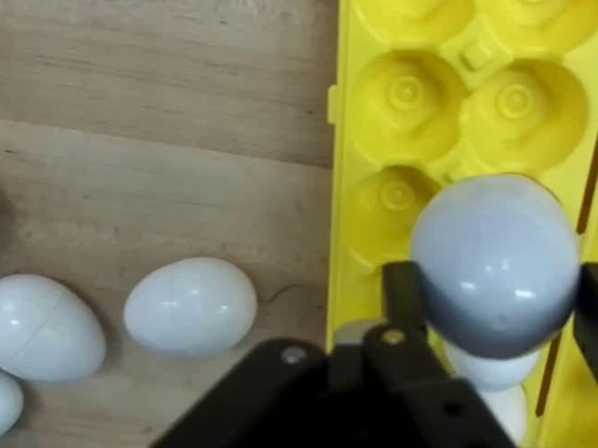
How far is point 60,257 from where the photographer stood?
13.47 inches

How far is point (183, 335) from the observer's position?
0.303 metres

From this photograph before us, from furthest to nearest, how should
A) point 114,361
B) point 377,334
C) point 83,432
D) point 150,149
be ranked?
point 83,432 > point 114,361 > point 150,149 > point 377,334

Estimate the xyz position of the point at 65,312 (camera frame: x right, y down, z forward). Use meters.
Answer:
(-0.108, 0.042, 0.327)

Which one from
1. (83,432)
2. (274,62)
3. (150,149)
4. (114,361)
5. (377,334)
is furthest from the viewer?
(83,432)

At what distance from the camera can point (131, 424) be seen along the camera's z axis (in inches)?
15.21

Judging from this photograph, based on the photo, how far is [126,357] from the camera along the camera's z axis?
36.5cm

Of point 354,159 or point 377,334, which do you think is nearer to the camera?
point 377,334

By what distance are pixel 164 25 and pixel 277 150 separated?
6.8 cm

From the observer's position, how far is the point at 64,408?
38.7 centimetres

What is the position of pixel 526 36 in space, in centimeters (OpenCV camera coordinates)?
(8.7, -7.2, 24.9)

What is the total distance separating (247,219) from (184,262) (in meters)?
0.035

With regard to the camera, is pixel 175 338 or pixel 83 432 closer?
pixel 175 338

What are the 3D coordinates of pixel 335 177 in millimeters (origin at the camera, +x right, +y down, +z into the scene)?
(15, -19, 269)

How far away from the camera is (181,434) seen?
9.9cm

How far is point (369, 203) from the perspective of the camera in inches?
11.11

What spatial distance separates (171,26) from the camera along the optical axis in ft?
0.935

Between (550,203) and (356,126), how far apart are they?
0.112 m

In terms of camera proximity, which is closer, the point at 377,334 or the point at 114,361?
the point at 377,334

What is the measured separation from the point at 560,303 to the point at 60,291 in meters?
0.249

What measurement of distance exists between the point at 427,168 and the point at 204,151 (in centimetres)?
10.3

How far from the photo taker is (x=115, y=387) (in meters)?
0.376

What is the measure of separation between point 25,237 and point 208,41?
0.445 ft
